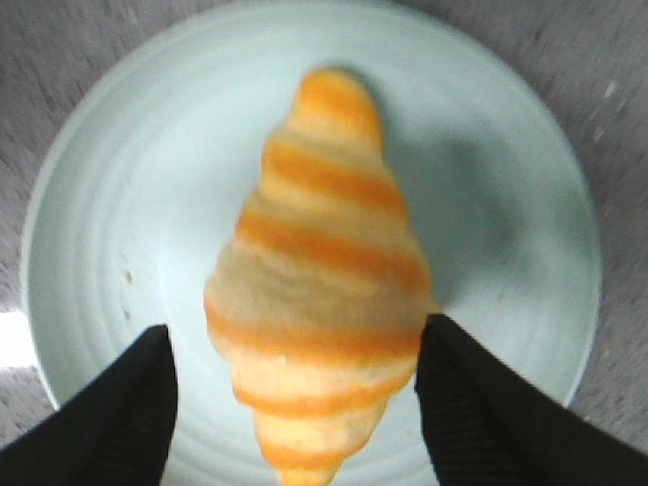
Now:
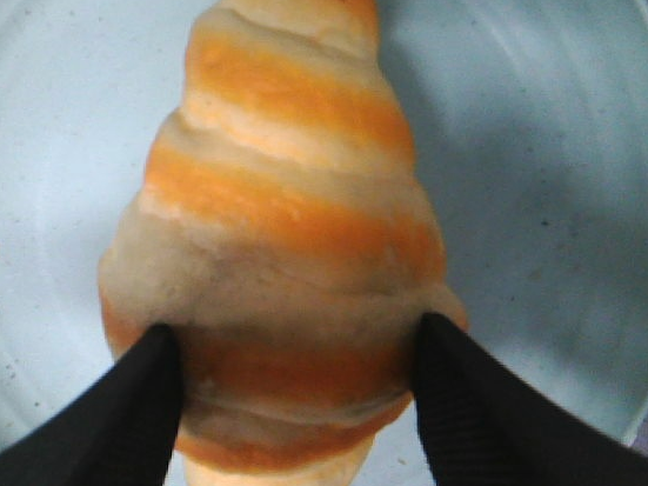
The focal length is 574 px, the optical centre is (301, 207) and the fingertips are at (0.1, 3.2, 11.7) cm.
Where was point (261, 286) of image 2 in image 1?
[310, 293]
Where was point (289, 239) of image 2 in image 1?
[327, 266]
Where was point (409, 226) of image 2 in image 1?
[404, 257]
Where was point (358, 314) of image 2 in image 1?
[368, 312]
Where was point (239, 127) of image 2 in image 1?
[297, 199]
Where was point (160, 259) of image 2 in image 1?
[248, 278]
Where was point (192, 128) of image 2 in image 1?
[267, 200]
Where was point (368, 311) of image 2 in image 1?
[375, 311]
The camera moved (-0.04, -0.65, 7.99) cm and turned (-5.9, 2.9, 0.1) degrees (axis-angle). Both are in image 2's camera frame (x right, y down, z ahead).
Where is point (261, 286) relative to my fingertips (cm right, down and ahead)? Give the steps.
In image 1: (310, 293)
Lens distortion: small
Corrected for the turn = (310, 293) rotated by (5.9, -2.9, -0.1) degrees = (281, 233)
Parallax in y = 233 - 286 = -53 px
Pixels from centre = 233 - 207 = 26 px
Depth = (focal length * move down - pixels from centre * move ahead) / parallax = (574 * (-0.65) - 26 * 7.99) / (-53) = (-373.1 - 207.74) / (-53) = -580.84 / (-53) = 11.0 cm
Right of the camera = (x - centre x) * depth / focal length = (261 - 301) * 11.0 / 574 = -0.8 cm
Down from the camera = (y - centre y) * depth / focal length = (286 - 207) * 11.0 / 574 = 1.5 cm
From the fingertips = (right, down, depth) - fingertips = (-0.8, 1.5, 11.0) - (0.1, 3.2, 11.7) = (-0.9, -1.7, -0.7) cm
Between the fingers? no
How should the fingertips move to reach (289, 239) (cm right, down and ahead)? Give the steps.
In image 1: (327, 266)
Lens distortion: small
Corrected for the turn = (327, 266) rotated by (5.9, -2.9, -0.1) degrees = (298, 207)
Parallax in y = 207 - 239 = -32 px
Pixels from centre = 207 - 207 = 0 px
Depth = (focal length * move down - pixels from centre * move ahead) / parallax = (574 * (-0.65) - 0 * 7.99) / (-32) = (-373.1 - 0) / (-32) = -373.1 / (-32) = 11.7 cm
Right of the camera = (x - centre x) * depth / focal length = (289 - 301) * 11.7 / 574 = -0.2 cm
Down from the camera = (y - centre y) * depth / focal length = (239 - 207) * 11.7 / 574 = 0.7 cm
From the fingertips = (right, down, depth) - fingertips = (-0.2, 0.7, 11.7) - (0.1, 3.2, 11.7) = (-0.3, -2.5, 0.0) cm
Between the fingers? no
